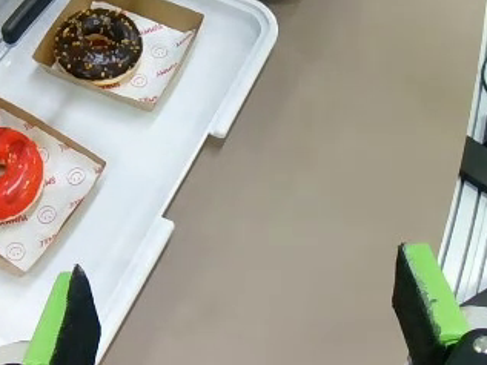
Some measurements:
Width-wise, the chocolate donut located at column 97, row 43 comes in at 9.0 cm.
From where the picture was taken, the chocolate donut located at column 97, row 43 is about 57.3 cm away.
